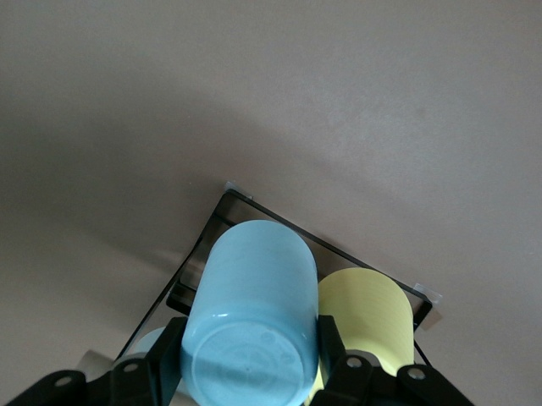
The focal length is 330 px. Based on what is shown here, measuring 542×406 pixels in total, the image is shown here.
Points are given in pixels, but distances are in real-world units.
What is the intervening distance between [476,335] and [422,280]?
90 millimetres

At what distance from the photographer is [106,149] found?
0.966 ft

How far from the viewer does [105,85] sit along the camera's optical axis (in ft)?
0.920

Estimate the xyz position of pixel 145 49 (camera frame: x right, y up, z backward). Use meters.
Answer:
(-0.108, 0.132, -0.273)

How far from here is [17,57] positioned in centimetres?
27.5

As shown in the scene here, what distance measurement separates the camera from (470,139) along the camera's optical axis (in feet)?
0.951

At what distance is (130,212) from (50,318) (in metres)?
0.150

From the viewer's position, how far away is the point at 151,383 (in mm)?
105

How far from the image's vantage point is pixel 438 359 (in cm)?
34.8

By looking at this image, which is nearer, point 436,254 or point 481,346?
point 436,254

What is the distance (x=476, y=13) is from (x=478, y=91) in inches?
2.42

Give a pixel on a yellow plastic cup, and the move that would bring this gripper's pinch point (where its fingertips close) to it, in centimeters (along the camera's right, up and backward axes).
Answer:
(366,316), offset (7.4, -1.3, -6.0)

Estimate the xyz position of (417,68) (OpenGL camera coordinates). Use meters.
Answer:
(0.121, 0.117, -0.275)

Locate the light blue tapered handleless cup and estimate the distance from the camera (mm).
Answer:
(249,313), 129 mm

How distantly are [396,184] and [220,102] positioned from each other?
174 mm

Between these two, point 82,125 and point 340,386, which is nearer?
point 340,386

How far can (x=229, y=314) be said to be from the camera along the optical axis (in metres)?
0.129

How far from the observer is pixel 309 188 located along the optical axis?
0.302 m

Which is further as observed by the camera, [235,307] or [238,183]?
[238,183]
